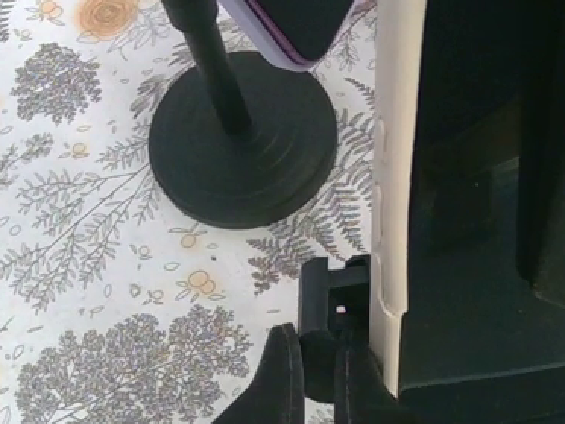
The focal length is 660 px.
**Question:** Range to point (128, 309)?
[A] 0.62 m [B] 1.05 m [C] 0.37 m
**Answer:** [C]

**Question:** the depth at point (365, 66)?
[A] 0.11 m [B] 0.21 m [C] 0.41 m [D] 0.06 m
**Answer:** [C]

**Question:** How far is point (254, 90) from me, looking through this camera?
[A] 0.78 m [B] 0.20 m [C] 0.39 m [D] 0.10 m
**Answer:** [C]

